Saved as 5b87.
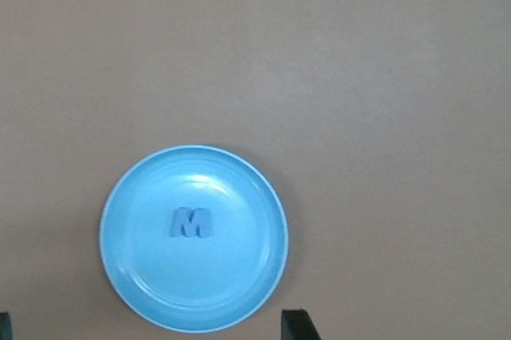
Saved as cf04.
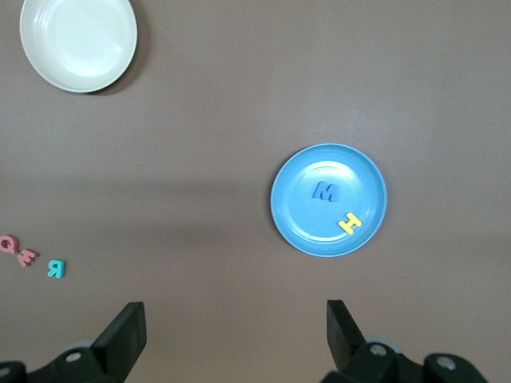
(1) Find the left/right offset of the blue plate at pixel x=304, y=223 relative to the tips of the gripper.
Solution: 3.8 in to the right
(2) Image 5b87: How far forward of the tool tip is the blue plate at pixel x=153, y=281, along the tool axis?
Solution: 15.2 in
